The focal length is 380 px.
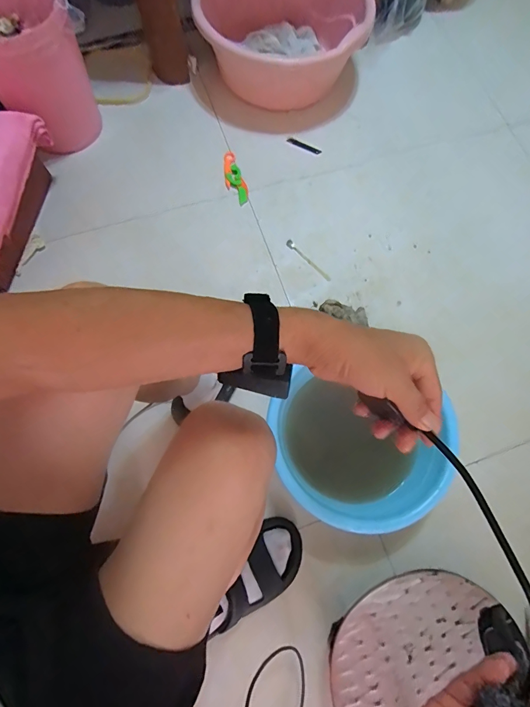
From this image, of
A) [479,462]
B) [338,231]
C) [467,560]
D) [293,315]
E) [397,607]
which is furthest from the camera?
[338,231]

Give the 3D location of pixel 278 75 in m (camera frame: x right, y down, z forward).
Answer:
(0.035, -0.736, 1.006)

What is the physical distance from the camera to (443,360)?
83.4 cm

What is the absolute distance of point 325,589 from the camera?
2.267 feet

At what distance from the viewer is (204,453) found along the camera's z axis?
38.4 cm

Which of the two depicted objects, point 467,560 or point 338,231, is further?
point 338,231

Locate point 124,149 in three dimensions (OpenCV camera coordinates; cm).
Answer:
(-38.7, -55.8, 104.2)

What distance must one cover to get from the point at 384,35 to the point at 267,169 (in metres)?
0.590

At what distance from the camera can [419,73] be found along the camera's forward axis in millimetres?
1123

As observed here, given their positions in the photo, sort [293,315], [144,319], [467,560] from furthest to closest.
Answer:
[467,560]
[293,315]
[144,319]

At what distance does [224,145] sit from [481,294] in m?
0.775

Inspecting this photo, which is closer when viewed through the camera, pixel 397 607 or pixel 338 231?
pixel 397 607

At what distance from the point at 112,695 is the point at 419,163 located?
1213 mm

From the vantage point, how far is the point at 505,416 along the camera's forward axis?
79.9cm

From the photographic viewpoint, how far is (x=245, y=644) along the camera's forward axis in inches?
26.47

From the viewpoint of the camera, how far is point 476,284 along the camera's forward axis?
0.907 metres

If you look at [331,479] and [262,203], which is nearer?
[331,479]

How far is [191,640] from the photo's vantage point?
351 millimetres

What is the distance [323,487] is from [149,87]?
1176 mm

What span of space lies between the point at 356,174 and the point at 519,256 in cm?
46.0

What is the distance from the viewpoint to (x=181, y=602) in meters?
0.340

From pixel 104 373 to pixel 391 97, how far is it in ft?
3.931

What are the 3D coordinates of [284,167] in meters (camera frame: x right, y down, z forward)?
(0.054, -0.514, 1.049)
